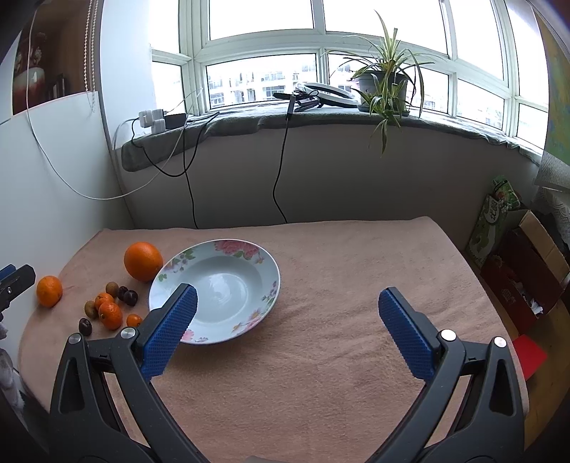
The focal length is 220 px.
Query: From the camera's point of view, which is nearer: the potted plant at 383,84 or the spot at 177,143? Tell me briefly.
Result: The potted plant at 383,84, it seems.
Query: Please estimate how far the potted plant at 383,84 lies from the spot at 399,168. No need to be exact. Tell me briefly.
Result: roughly 221 mm
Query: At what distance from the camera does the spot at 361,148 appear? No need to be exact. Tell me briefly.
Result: Depth: 466 mm.
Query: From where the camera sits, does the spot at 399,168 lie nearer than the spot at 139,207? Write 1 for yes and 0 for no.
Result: 1
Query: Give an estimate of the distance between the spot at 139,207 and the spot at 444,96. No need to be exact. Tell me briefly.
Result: 1755 mm
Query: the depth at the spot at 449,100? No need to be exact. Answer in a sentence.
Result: Its depth is about 977 mm.
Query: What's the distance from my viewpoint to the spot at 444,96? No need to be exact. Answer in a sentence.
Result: The spot at 444,96 sits about 982 mm away.
